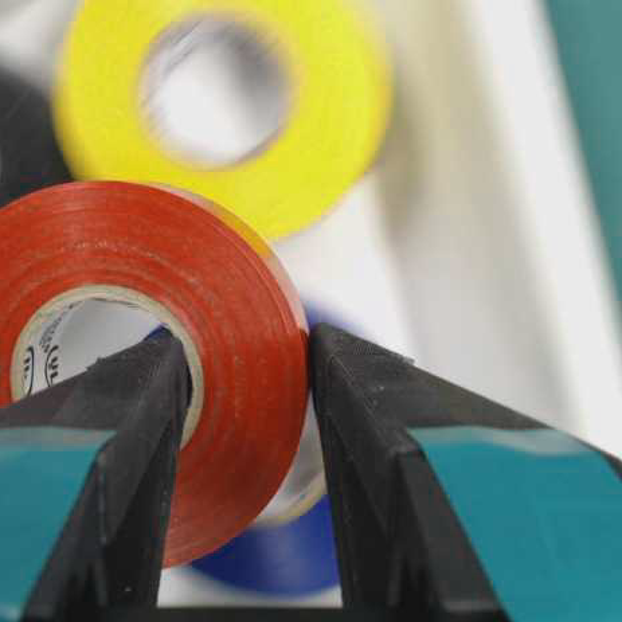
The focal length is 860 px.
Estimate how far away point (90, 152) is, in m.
0.202
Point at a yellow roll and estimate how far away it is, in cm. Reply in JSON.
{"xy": [329, 47], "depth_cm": 18.8}
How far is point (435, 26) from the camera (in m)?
0.182
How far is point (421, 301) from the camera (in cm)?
20.8
